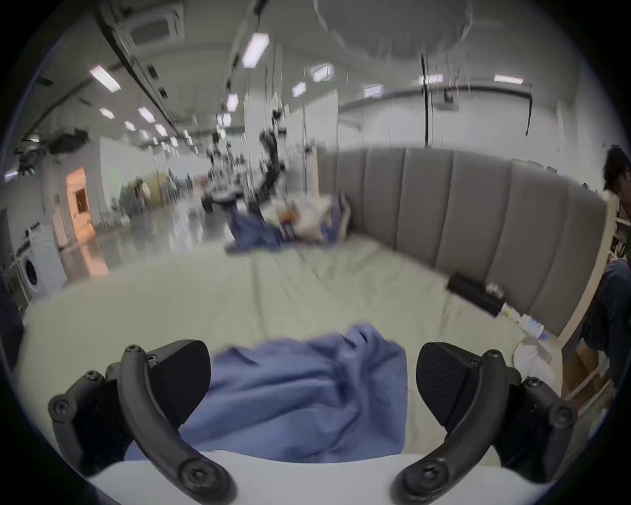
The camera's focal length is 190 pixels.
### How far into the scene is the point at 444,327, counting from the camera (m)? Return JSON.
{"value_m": 0.303}

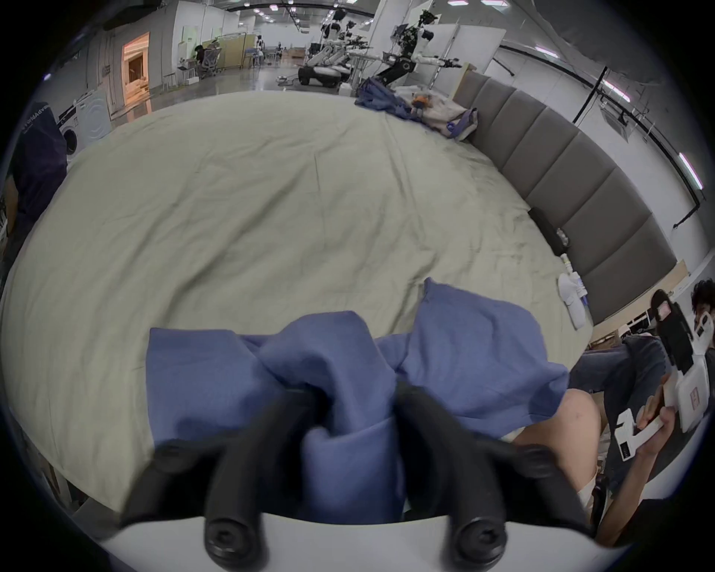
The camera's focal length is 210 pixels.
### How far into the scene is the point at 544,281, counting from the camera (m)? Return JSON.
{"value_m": 0.329}

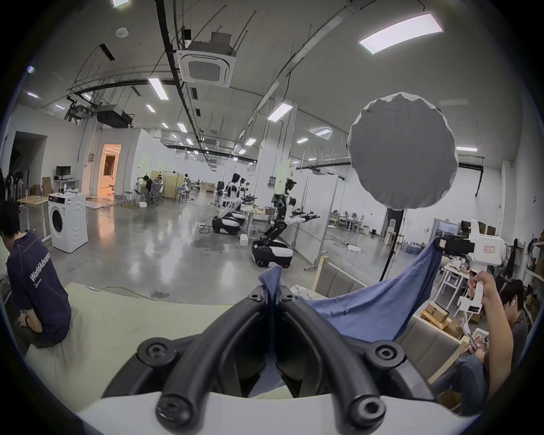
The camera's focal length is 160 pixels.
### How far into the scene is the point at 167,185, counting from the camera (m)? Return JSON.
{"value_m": 6.144}

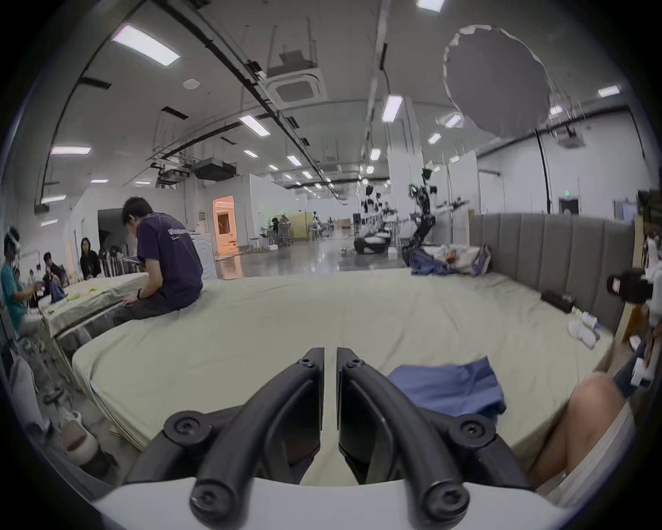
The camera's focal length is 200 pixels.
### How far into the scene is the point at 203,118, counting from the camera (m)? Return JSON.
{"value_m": 3.790}

